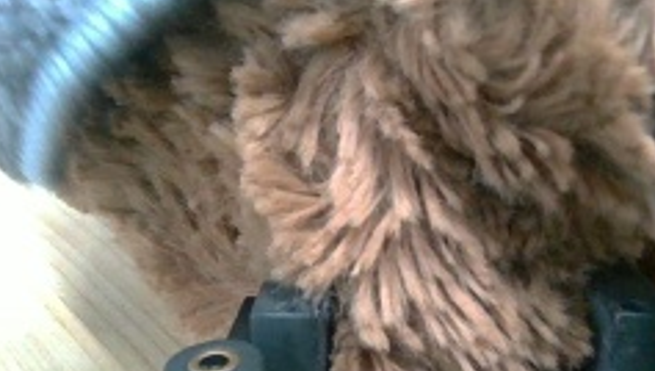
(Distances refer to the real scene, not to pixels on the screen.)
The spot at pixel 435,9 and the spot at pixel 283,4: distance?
2.2 cm
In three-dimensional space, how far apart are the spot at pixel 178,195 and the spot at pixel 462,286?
5.2 cm
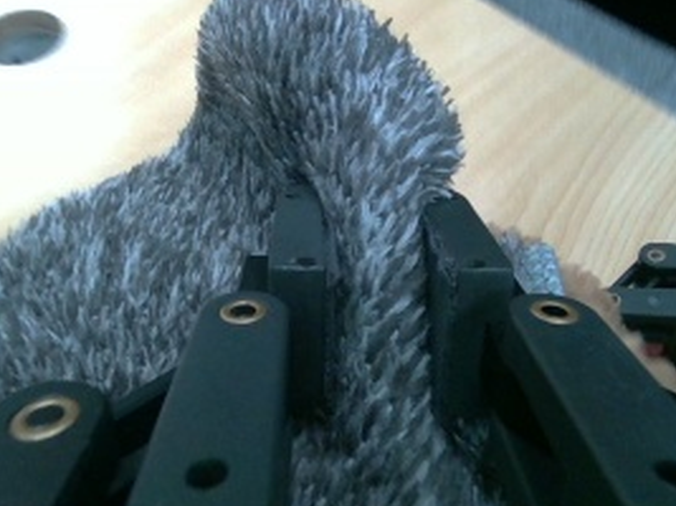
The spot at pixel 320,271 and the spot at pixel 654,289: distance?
14.8 cm
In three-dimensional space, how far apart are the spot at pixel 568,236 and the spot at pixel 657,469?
25.4 cm
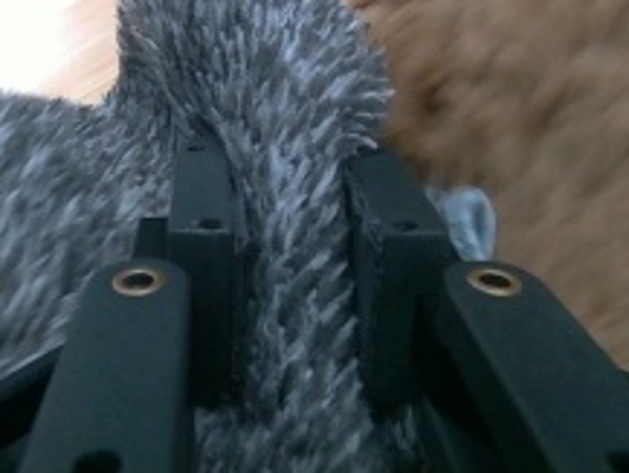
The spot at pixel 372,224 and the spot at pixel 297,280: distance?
1.4 cm
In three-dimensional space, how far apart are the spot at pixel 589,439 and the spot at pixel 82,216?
10.5 cm
